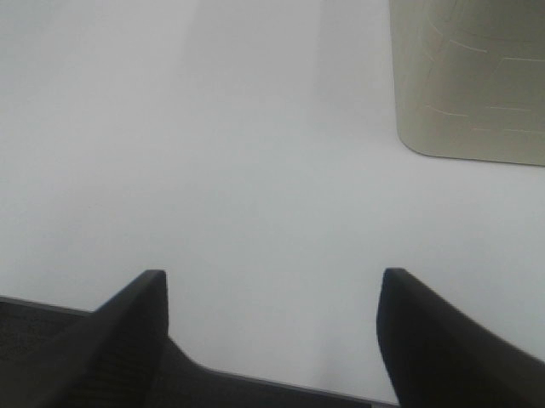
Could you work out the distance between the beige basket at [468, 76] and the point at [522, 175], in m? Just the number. 0.13
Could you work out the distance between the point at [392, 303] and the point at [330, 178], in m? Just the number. 0.29
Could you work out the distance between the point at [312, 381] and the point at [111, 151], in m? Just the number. 0.27
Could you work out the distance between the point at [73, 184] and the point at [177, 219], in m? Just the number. 0.10
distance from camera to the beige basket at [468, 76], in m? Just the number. 0.32
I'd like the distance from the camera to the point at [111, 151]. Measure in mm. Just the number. 407
